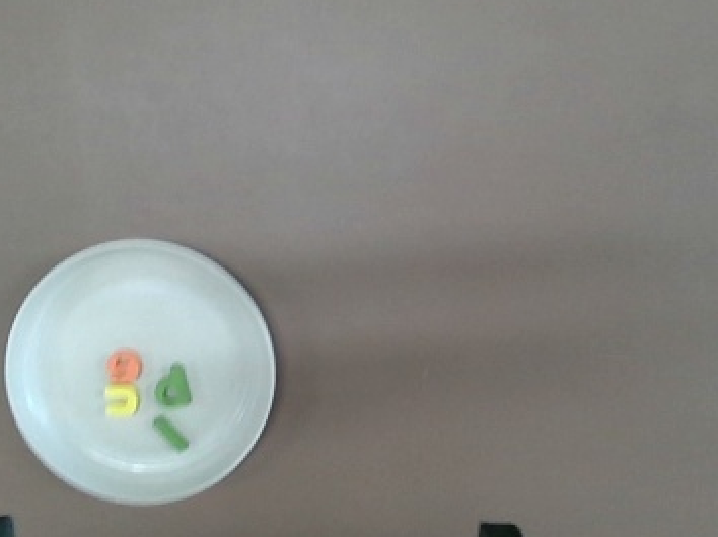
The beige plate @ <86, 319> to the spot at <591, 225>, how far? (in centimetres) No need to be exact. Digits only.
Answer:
38
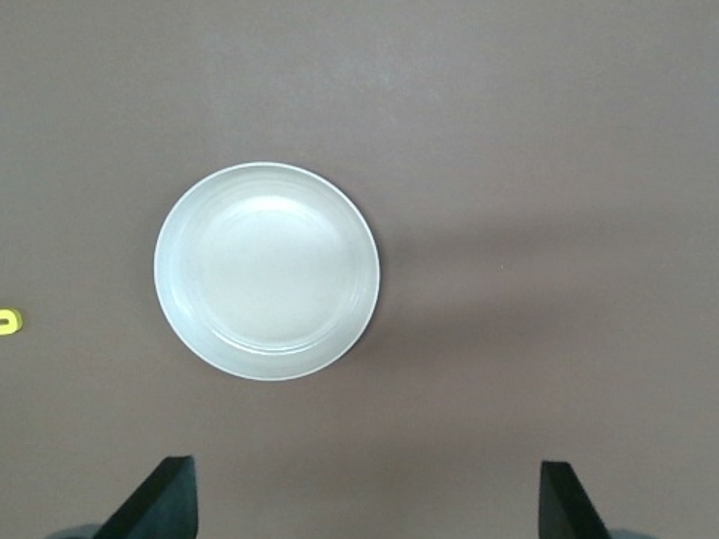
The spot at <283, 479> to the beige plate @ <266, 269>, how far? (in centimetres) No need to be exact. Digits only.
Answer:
21
